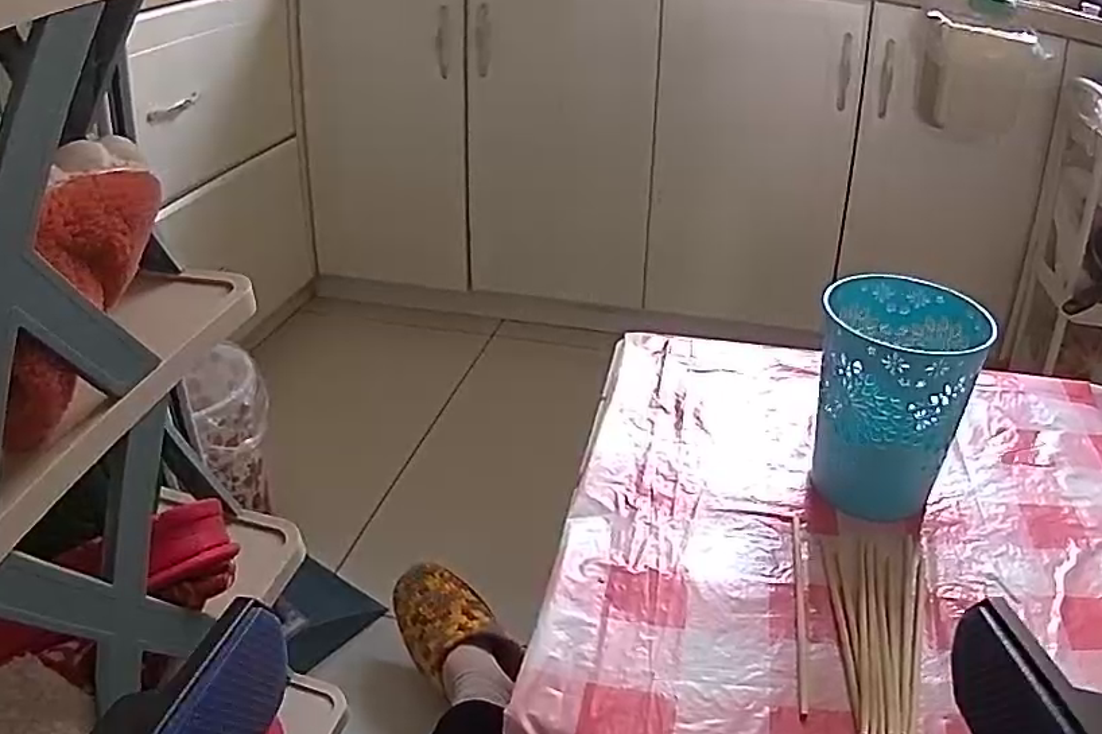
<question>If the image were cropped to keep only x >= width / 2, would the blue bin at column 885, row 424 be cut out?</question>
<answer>No.</answer>
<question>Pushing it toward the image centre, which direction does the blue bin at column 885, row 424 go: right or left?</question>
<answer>Left.</answer>
